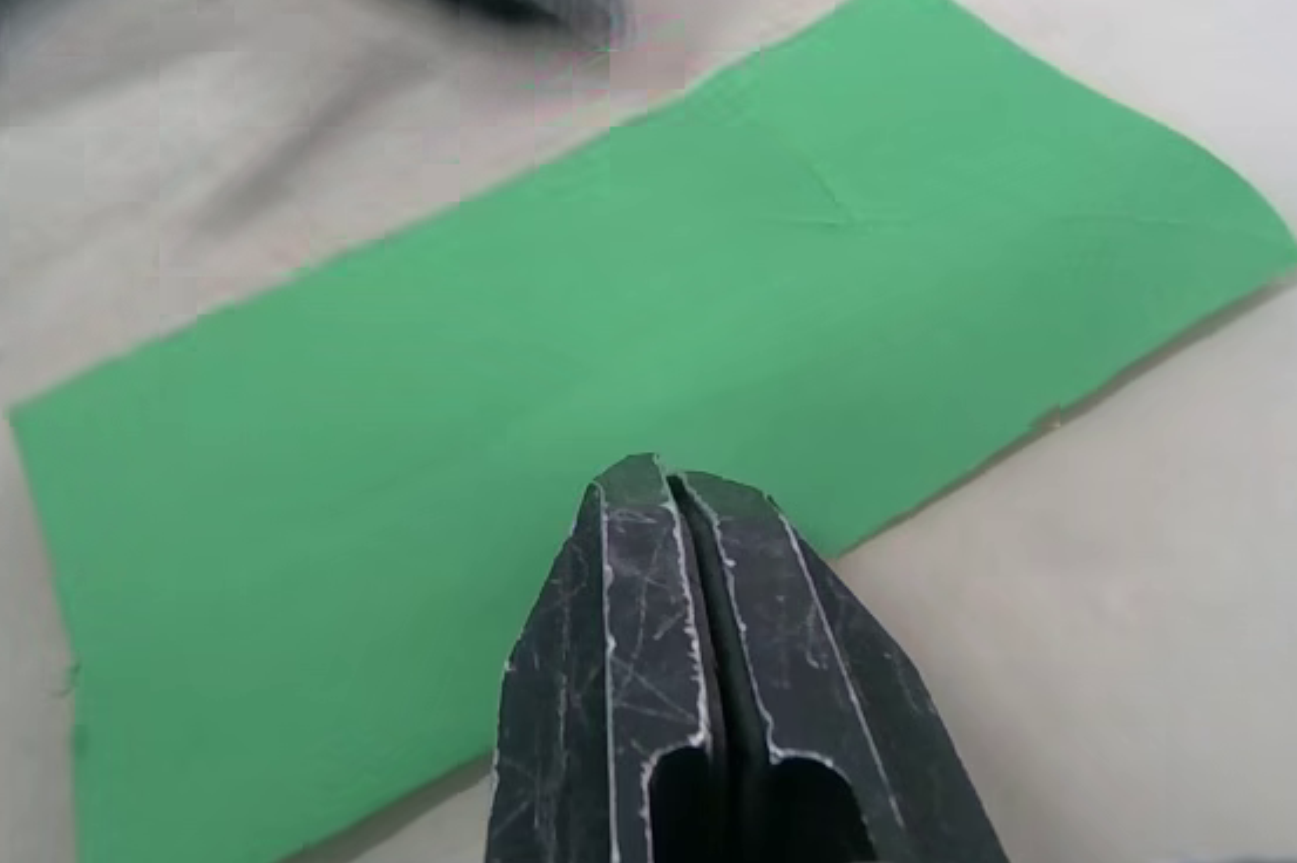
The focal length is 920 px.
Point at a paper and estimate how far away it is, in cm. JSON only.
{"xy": [826, 277], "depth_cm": 12.4}
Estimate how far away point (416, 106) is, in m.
0.175
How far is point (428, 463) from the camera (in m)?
0.117
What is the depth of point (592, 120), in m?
0.157
